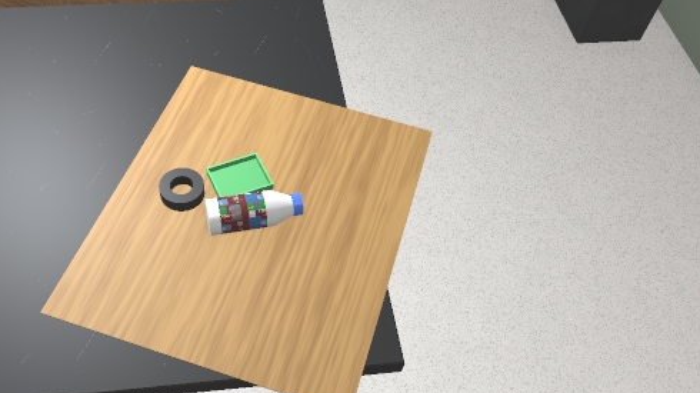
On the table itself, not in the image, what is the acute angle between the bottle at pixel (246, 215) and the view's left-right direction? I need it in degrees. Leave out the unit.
15
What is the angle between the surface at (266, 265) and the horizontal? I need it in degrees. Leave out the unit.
0
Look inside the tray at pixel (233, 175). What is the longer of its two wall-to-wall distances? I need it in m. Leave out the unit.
0.07
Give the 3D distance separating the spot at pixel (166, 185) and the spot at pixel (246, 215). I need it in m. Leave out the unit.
0.13
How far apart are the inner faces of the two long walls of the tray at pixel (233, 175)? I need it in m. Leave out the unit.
0.06
